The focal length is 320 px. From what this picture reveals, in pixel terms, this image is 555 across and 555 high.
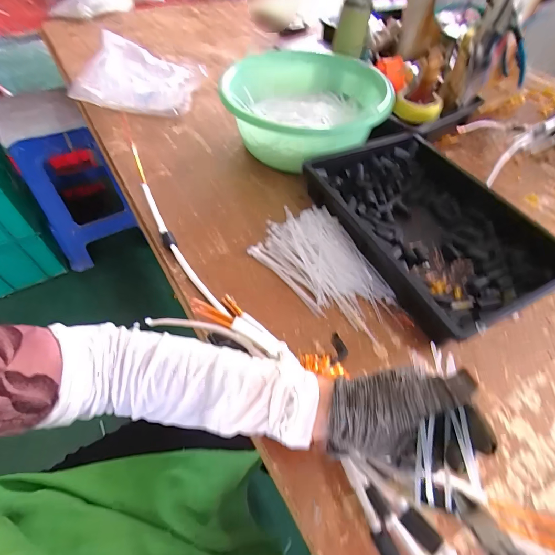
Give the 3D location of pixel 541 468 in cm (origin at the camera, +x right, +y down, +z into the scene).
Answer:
(27.4, 19.8, 33.4)

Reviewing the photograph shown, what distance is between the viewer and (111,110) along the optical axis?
0.705m

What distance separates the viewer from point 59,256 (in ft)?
4.432

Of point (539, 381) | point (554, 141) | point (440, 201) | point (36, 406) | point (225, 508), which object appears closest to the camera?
point (36, 406)

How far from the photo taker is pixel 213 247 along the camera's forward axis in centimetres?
49.6

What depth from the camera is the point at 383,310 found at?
17.45 inches

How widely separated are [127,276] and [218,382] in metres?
1.338

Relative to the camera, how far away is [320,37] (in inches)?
39.30

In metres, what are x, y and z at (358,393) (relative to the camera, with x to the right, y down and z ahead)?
(0.067, 0.096, 0.267)

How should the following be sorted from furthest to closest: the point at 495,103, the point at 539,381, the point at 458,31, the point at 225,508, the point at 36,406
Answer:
the point at 458,31
the point at 495,103
the point at 225,508
the point at 539,381
the point at 36,406

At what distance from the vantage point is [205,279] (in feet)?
1.469

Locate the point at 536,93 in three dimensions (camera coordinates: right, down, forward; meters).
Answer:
(0.697, -0.494, 0.864)

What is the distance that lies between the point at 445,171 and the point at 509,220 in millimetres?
135

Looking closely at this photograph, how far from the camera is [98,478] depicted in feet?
1.257

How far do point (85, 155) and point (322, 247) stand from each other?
1.490 m

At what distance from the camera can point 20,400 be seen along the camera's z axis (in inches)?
8.85

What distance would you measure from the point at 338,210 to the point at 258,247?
13.6cm

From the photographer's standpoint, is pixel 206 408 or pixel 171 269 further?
pixel 171 269

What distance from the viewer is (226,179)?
60.4 cm

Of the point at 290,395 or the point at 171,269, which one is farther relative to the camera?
the point at 171,269

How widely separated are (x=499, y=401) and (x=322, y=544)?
25.1 centimetres

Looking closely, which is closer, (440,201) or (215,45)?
(440,201)

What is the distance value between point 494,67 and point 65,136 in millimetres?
1194
